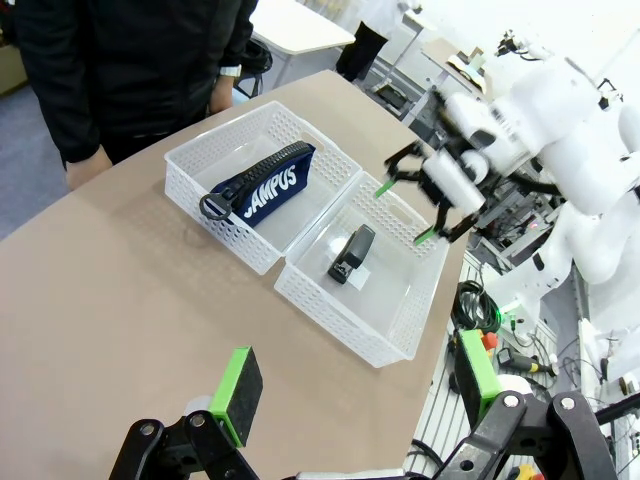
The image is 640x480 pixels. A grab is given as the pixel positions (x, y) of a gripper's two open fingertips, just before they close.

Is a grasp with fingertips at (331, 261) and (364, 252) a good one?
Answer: No

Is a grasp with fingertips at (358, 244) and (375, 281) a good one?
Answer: No

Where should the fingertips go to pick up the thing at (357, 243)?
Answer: [[329, 242], [367, 270]]

